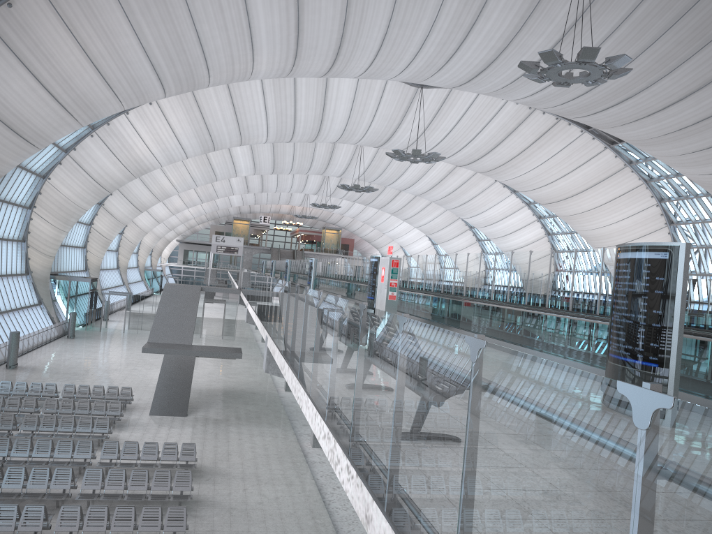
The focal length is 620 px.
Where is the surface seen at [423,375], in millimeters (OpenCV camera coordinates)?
(314, 504, 2884)

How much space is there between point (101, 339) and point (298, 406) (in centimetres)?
2177

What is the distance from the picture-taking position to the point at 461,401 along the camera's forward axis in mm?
2424

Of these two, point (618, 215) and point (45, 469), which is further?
point (618, 215)

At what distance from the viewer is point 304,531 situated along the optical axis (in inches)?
583

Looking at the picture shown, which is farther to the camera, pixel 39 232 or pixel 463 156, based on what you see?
pixel 463 156

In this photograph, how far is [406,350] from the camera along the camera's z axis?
3.17 m

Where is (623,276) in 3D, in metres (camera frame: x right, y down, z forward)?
(3.01, 0.10, 6.96)

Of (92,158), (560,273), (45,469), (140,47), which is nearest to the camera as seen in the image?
(560,273)

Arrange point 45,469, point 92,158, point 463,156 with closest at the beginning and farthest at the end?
1. point 45,469
2. point 92,158
3. point 463,156

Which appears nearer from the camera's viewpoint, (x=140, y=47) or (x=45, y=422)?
(x=45, y=422)

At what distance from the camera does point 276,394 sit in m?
30.4

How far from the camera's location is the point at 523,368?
1957 mm

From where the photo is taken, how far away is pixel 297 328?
752cm

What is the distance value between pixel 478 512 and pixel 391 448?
44.4 inches

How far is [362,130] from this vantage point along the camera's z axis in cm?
4684

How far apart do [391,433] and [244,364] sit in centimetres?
3666

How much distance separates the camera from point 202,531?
14295 mm

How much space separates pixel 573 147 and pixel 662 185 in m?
7.13

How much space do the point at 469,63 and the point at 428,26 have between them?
397cm

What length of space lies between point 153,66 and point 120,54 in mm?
1565

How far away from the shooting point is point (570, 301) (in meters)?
12.9

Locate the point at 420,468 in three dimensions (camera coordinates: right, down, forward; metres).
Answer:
(0.29, 0.91, 2.81)
